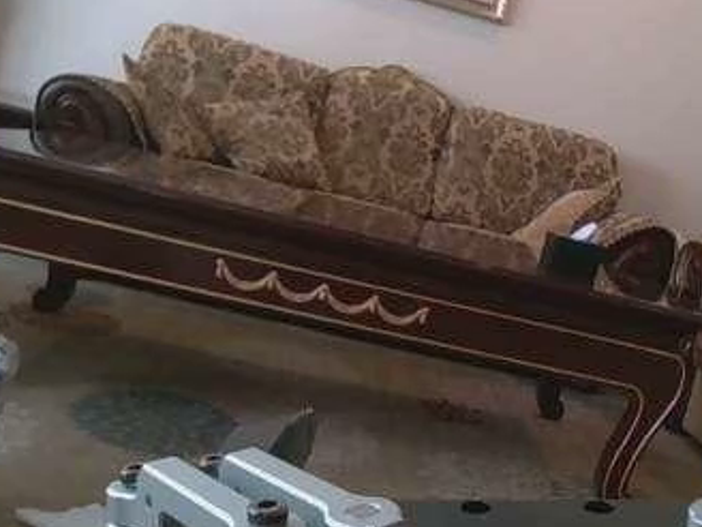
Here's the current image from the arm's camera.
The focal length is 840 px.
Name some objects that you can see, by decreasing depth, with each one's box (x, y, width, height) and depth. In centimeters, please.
- floral cushion: [432, 107, 187, 127], 352.6 cm
- floral cushion: [317, 66, 135, 150], 349.1 cm
- floral patterned sofa: [34, 24, 587, 246], 348.4 cm
- floral cushion: [203, 92, 127, 97], 321.4 cm
- floral cushion: [124, 56, 94, 105], 296.4 cm
- floral cushion: [417, 221, 120, 51], 208.4 cm
- floral cushion: [297, 191, 127, 53], 205.6 cm

